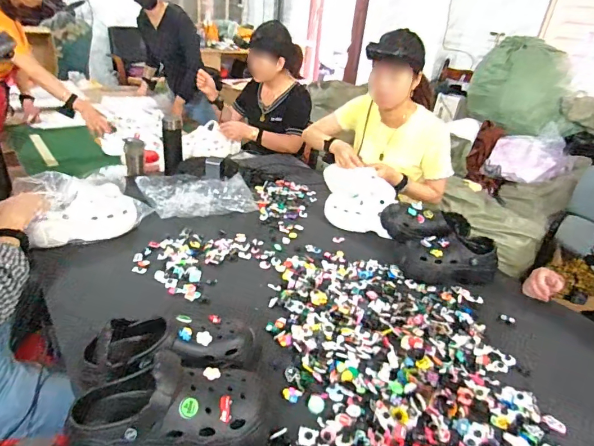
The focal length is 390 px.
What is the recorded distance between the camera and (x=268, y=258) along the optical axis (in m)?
0.990

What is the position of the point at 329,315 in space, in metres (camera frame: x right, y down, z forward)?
(0.066, 0.187, 0.793)

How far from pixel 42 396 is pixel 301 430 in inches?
24.19

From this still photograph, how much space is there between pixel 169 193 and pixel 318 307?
0.662 metres

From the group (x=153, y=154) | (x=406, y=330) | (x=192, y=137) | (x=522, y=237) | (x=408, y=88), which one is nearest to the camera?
(x=406, y=330)

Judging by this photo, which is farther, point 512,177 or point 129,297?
point 512,177

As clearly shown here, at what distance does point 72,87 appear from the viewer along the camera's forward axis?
8.098 feet

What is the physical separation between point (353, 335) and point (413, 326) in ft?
0.409

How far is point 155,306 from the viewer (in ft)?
2.630

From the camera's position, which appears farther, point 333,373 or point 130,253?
point 130,253

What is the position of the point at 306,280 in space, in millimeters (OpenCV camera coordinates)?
(21, 131, 898)

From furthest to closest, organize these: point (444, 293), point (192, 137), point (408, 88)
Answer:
point (192, 137), point (408, 88), point (444, 293)

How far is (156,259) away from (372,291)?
1.687 feet

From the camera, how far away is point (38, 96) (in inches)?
82.56

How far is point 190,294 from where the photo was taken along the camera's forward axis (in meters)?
0.841

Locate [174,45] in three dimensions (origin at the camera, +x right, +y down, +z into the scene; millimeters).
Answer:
(-700, -1012, 2233)

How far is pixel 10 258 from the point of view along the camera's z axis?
776mm

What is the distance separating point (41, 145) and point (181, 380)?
61.70 inches

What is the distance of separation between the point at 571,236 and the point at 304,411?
6.744 feet

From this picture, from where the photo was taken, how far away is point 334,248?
3.489ft

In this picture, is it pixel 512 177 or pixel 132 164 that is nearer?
pixel 132 164

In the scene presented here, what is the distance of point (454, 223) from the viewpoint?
107.2 cm

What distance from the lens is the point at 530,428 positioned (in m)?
0.627
